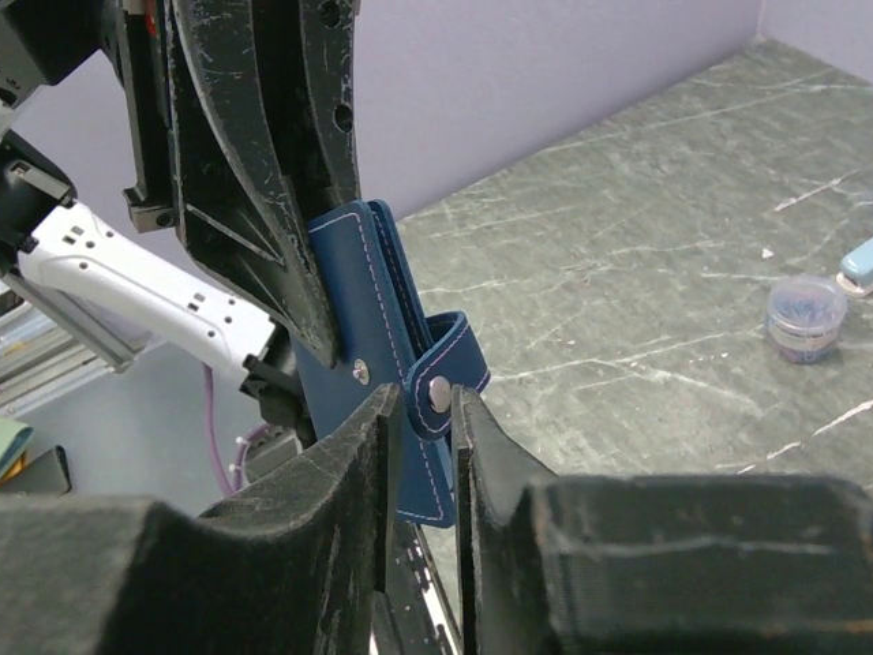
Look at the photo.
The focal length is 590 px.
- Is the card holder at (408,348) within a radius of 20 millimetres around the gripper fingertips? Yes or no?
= no
